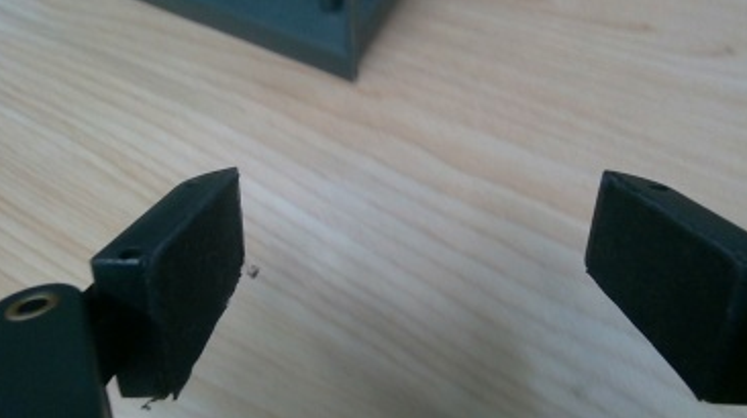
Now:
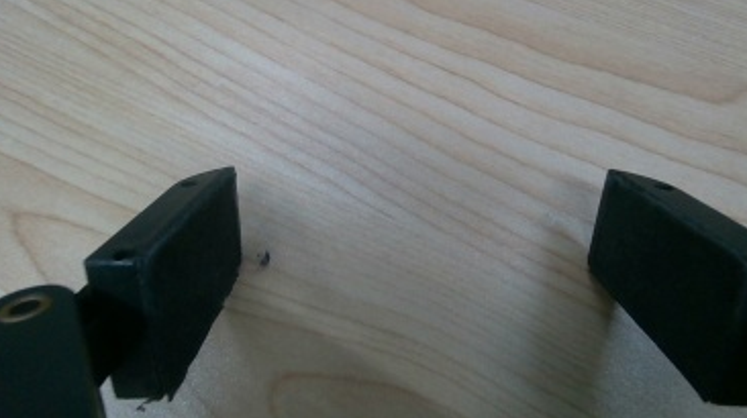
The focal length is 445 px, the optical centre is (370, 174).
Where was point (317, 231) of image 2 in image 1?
[365, 399]
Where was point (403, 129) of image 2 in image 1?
[439, 290]
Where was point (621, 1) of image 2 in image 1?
[630, 156]
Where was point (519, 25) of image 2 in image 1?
[539, 181]
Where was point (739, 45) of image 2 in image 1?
[742, 202]
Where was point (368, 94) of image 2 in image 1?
[406, 254]
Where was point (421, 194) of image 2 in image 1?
[460, 359]
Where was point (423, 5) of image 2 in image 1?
[451, 161]
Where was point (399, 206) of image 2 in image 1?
[440, 372]
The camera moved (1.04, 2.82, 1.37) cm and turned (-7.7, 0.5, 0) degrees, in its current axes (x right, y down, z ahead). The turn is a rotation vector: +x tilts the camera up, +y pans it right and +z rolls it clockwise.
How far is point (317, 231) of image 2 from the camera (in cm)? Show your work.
Match in image 1: (365, 399)
Lens distortion: small
Corrected for the turn = (365, 399) rotated by (7.7, -0.5, 0) degrees = (361, 328)
Parallax in y = 328 - 231 = 97 px
Pixels from centre = 328 - 174 = 154 px
Depth = (focal length * move down - pixels from centre * move ahead) / parallax = (445 * 2.82 - 154 * 1.37) / 97 = (1254.9 - 210.98) / 97 = 1043.92 / 97 = 10.8 cm
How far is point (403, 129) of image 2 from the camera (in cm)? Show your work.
Match in image 1: (439, 290)
Lens distortion: small
Corrected for the turn = (439, 290) rotated by (7.7, -0.5, 0) degrees = (433, 228)
Parallax in y = 228 - 129 = 99 px
Pixels from centre = 228 - 174 = 54 px
Depth = (focal length * move down - pixels from centre * move ahead) / parallax = (445 * 2.82 - 54 * 1.37) / 99 = (1254.9 - 73.98) / 99 = 1180.92 / 99 = 11.9 cm
